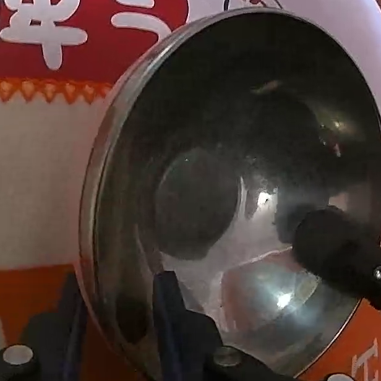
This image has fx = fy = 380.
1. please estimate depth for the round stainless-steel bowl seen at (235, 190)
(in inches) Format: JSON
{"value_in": 5.9}
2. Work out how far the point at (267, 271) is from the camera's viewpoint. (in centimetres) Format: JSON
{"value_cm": 14.8}
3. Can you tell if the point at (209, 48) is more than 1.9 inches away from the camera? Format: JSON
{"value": true}
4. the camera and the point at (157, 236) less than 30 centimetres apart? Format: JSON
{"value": true}
